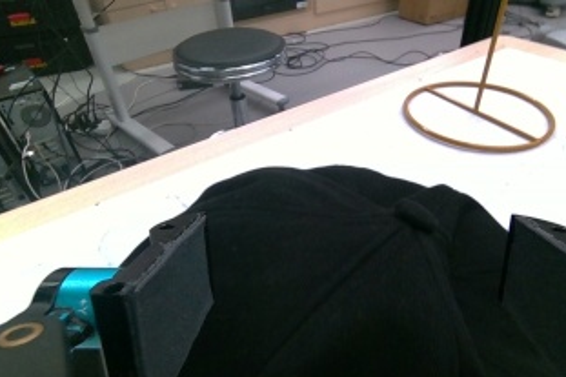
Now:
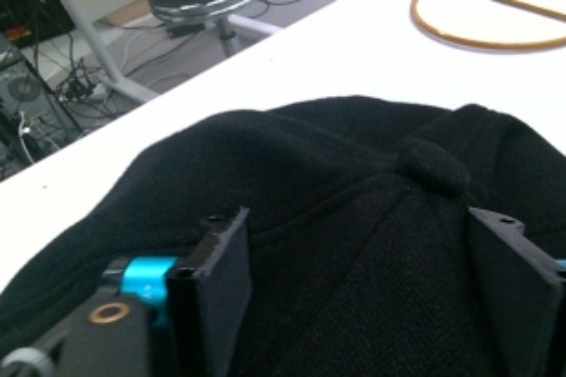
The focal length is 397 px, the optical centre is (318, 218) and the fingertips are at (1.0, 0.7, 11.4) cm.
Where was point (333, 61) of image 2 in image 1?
[339, 138]
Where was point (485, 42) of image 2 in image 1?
[456, 141]
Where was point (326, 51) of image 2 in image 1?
[334, 130]
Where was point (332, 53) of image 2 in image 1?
[338, 132]
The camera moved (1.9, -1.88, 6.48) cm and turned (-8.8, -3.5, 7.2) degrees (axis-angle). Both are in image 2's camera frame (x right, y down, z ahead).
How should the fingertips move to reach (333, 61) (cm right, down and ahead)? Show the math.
Match in image 1: (339, 138)
Lens distortion: small
Without the rotation = (339, 138) rotated by (8.8, 3.5, -7.2) degrees = (350, 68)
Shift in x = 350 - 333 = 17 px
Pixels from centre = 350 - 318 = 32 px
Depth = (focal length * move right - pixels from centre * move ahead) / shift = (397 * 1.9 - 32 * 6.48) / 17 = (754.3 - 207.36) / 17 = 546.94 / 17 = 32.2 cm
Right of the camera = (x - centre x) * depth / focal length = (333 - 318) * 32.2 / 397 = 1.2 cm
Down from the camera = (y - centre y) * depth / focal length = (61 - 218) * 32.2 / 397 = -12.7 cm
From the fingertips = (right, down, depth) - fingertips = (1.2, -12.7, 32.2) - (1.0, 0.7, 11.4) = (0.2, -13.4, 20.8) cm
Between the fingers? no
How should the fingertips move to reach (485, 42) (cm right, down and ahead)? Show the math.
Match in image 1: (456, 141)
Lens distortion: small
Without the rotation = (456, 141) rotated by (8.8, 3.5, -7.2) degrees = (475, 53)
Shift in y = 53 - 42 = 11 px
Pixels from centre = 53 - 218 = -165 px
Depth = (focal length * move down - pixels from centre * move ahead) / shift = (397 * (-1.88) - (-165) * 6.48) / 11 = (-746.36 - (-1069.2)) / 11 = 322.84 / 11 = 29.3 cm
Right of the camera: about 12.4 cm
Down from the camera: about -13.1 cm
From the fingertips = (right, down, depth) - fingertips = (12.4, -13.1, 29.3) - (1.0, 0.7, 11.4) = (11.4, -13.8, 17.9) cm
Between the fingers? no
